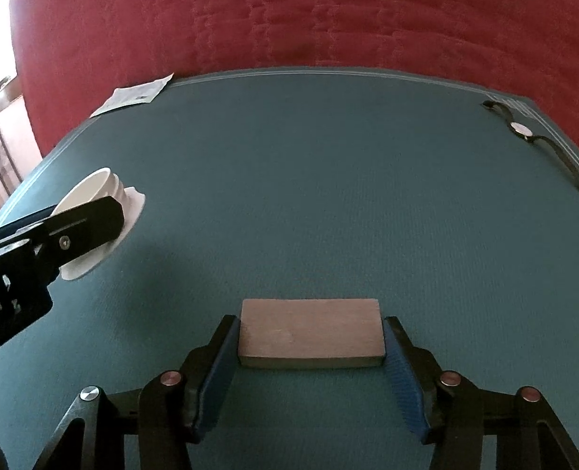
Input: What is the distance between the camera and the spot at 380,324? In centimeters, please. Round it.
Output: 11 cm
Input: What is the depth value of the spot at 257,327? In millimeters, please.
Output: 115 mm
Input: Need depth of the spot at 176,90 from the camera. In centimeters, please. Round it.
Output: 39 cm
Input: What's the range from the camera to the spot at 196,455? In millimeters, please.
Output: 89 mm
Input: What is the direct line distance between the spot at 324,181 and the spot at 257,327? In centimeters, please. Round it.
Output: 12 cm
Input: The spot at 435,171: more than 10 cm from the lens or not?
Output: yes
